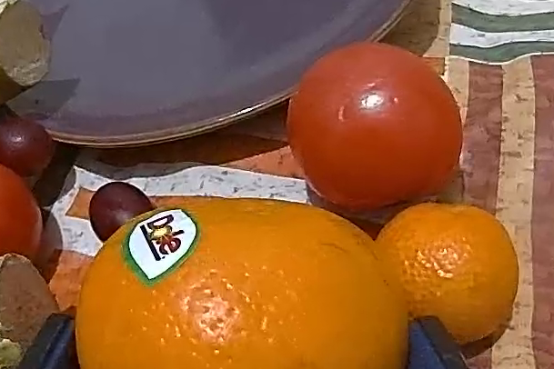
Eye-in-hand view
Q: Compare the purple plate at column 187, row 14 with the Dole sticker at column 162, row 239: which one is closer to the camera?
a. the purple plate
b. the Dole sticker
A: b.
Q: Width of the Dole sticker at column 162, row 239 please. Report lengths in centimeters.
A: 1.3 cm
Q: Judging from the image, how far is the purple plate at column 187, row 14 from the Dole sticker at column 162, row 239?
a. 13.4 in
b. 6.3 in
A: b.
